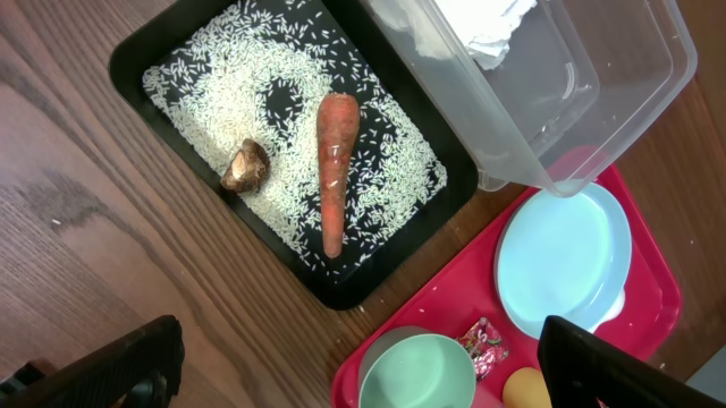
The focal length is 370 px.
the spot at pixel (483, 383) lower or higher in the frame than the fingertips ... lower
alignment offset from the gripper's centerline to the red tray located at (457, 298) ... 101 mm right / 193 mm down
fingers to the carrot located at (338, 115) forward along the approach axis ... 233 mm
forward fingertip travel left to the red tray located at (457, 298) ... 241 mm
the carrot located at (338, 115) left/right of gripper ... left
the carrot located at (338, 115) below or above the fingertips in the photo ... above
